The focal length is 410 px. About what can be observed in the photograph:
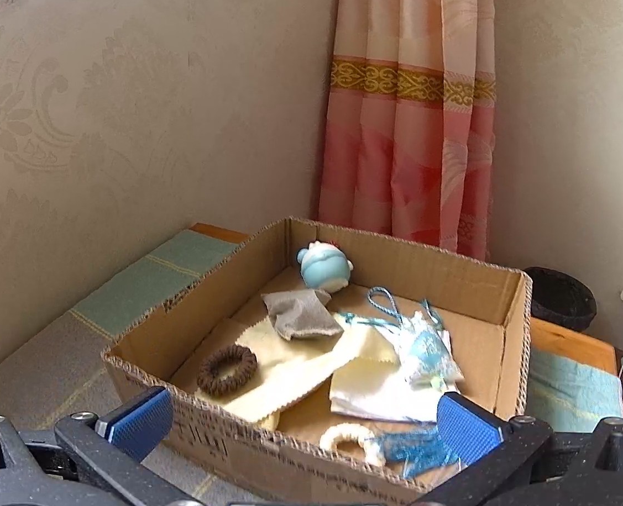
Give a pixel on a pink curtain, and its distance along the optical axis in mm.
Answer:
(409, 112), 741 mm

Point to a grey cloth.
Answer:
[301, 315]

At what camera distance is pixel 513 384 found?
240 mm

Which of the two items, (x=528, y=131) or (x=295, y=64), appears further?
(x=528, y=131)

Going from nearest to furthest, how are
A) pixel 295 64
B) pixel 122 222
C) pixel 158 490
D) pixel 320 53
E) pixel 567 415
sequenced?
1. pixel 158 490
2. pixel 567 415
3. pixel 122 222
4. pixel 295 64
5. pixel 320 53

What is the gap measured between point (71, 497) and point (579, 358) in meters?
0.436

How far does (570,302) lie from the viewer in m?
1.013

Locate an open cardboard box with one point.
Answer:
[514, 322]

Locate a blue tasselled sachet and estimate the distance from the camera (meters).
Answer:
[425, 355], 0.290 meters

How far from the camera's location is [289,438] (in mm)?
188

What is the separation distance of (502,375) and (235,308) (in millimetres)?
246

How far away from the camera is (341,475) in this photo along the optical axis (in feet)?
0.590

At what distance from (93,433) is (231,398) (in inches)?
8.77

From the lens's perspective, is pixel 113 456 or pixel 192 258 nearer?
pixel 113 456

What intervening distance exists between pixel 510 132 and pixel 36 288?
111.1cm

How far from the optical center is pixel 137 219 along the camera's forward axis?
1.583 feet

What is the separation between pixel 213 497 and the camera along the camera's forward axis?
0.230m

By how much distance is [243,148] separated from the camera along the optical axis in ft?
2.083

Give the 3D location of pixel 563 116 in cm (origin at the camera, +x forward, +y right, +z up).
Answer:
(91.0, 66.5, 38.3)

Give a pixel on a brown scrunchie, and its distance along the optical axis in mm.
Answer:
(228, 370), 303 mm

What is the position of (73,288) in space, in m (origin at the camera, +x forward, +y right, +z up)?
(0.414, -0.271, -0.035)

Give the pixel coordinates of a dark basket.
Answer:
[561,302]

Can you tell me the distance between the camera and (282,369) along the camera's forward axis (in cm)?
30.8
